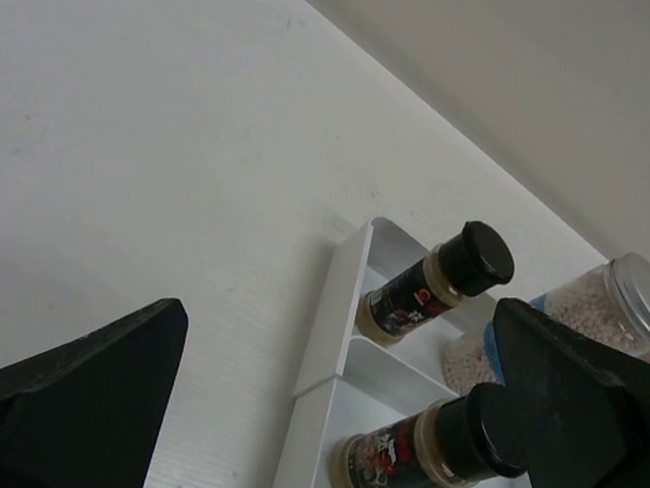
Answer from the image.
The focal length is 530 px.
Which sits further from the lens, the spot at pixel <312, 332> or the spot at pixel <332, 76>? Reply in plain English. The spot at pixel <332, 76> is further.
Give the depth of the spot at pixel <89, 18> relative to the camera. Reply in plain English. Around 35.4cm.
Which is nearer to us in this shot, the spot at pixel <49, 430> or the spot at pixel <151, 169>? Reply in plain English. That would be the spot at pixel <49, 430>.
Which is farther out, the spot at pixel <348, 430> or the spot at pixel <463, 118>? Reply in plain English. The spot at pixel <463, 118>, by depth.
